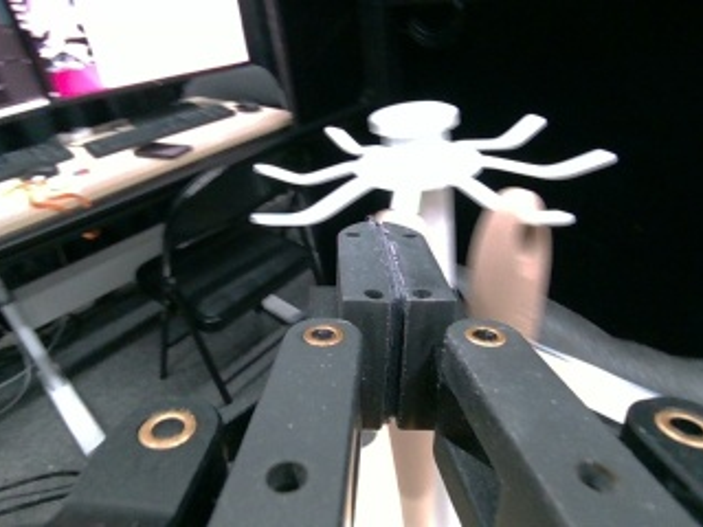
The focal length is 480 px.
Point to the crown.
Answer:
[429,159]

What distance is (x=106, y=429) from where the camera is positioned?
4.724 ft

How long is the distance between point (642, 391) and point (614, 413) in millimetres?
54

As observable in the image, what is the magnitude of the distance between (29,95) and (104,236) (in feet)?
1.630

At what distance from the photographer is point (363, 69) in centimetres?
147.3

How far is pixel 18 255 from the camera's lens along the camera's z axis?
877mm

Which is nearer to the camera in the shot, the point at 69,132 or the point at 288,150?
the point at 288,150

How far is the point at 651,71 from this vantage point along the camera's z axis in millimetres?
1032

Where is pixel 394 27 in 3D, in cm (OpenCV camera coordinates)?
(12.5, -69.0, 139.0)

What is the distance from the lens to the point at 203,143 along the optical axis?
127.1 cm

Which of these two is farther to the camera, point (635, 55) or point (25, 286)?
point (25, 286)

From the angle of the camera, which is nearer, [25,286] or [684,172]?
[684,172]

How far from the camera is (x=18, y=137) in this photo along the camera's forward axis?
4.565ft

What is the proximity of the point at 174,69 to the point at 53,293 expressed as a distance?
823mm

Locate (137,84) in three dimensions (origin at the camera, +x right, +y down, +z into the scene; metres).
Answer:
(-0.679, -0.568, 1.495)

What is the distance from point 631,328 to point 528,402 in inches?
61.34

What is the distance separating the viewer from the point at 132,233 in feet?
5.564

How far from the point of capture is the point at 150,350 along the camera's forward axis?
1.736m
